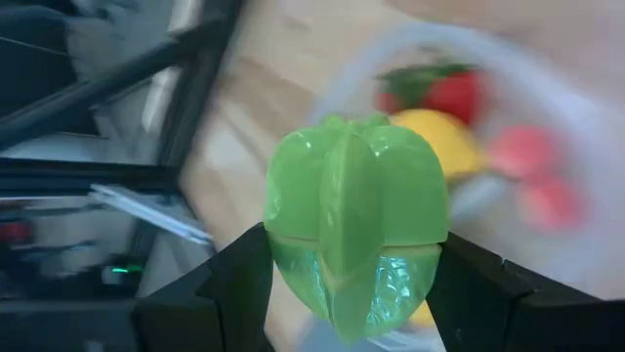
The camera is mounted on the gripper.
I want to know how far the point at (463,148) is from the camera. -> 6.9in
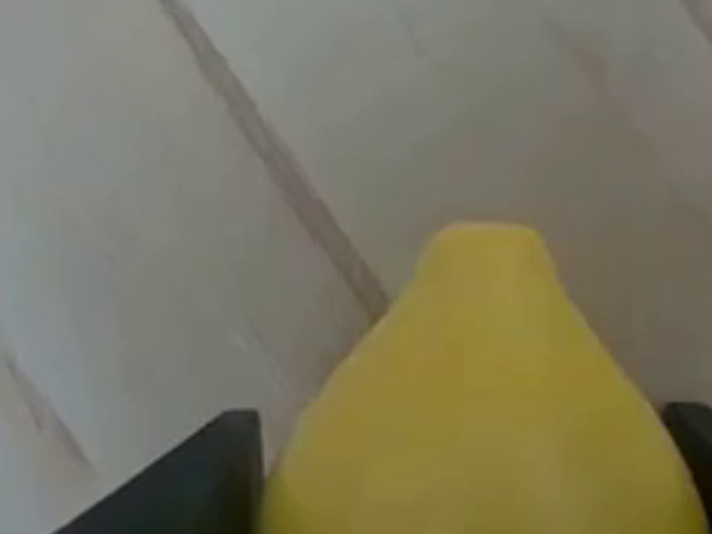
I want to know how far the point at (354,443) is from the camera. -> 3.3in
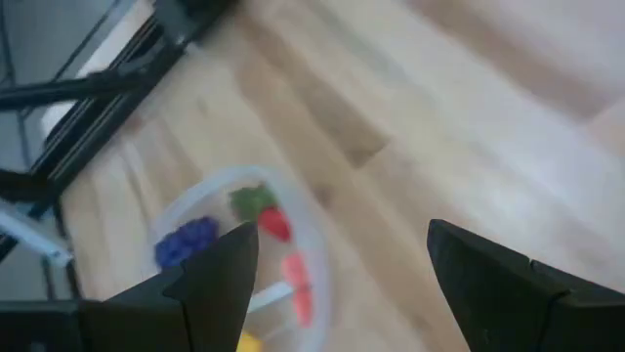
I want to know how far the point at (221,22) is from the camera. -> 15.4in
